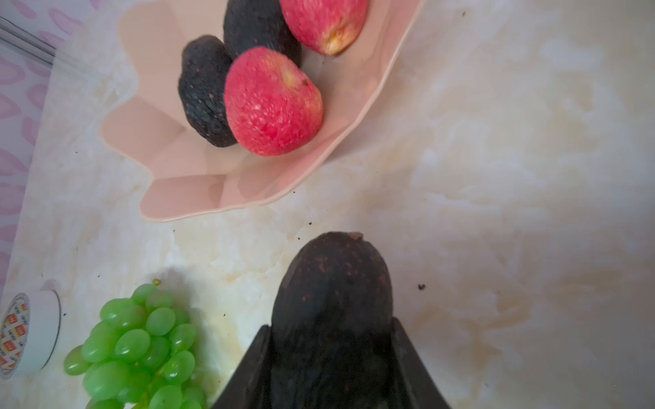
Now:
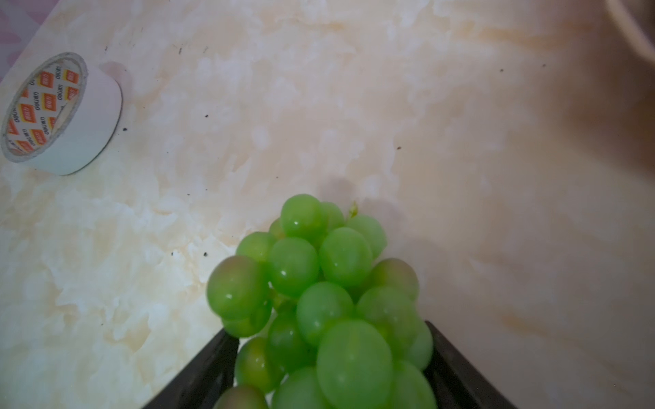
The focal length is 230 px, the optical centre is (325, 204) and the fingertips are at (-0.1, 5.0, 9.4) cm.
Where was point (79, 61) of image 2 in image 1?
[23, 296]
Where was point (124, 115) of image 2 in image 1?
[62, 306]
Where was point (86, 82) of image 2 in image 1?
[29, 305]
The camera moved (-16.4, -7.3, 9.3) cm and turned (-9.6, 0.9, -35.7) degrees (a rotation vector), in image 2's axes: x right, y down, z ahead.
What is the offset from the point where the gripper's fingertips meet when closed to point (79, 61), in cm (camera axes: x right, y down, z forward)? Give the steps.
Same point in image 1: (23, 296)
Lens distortion: small
Without the rotation = (23, 296) rotated by (9.6, -0.9, 35.7) degrees = (23, 60)
Parallax in x = 23 - 79 = -56 px
Pixels from centre = 23 - 325 = -302 px
Depth = (focal length × move right - pixels from centre × move ahead) / parallax = (230 × (-16.4) - (-302) × 9.3) / (-56) = (-3772 - (-2808.6)) / (-56) = -963.4 / (-56) = 17.2 cm
Right of the camera ≈ -18.4 cm
Down from the camera ≈ -10.1 cm
From the fingertips = (right, down, depth) - fingertips = (-18.4, -10.1, 17.2) - (-0.1, 5.0, 9.4) = (-18.3, -15.1, 7.8) cm
Would the fingertips close on that exact spot? no
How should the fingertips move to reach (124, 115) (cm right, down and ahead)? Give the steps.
Same point in image 1: (62, 306)
Lens distortion: small
Without the rotation = (62, 306) rotated by (9.6, -0.9, 35.7) degrees = (55, 94)
Parallax in x = 55 - 124 = -69 px
Pixels from centre = 55 - 325 = -270 px
Depth = (focal length × move right - pixels from centre × move ahead) / parallax = (230 × (-16.4) - (-270) × 9.3) / (-69) = (-3772 - (-2511)) / (-69) = -1261 / (-69) = 18.3 cm
Right of the camera ≈ -16.1 cm
Down from the camera ≈ -6.8 cm
From the fingertips = (right, down, depth) - fingertips = (-16.1, -6.8, 18.3) - (-0.1, 5.0, 9.4) = (-16.0, -11.8, 8.9) cm
Would the fingertips close on that exact spot? no
